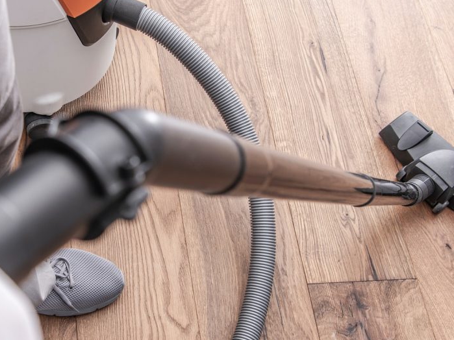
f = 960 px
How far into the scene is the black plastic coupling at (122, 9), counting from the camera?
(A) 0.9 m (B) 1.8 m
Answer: B
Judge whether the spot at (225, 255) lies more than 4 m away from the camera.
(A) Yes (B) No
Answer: B
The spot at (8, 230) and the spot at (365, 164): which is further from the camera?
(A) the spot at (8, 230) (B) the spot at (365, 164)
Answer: B
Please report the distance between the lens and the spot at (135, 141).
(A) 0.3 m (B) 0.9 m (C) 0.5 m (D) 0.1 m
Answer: B
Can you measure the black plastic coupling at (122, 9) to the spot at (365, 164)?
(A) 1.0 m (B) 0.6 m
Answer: B
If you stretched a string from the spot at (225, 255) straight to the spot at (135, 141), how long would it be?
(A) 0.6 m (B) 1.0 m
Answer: B
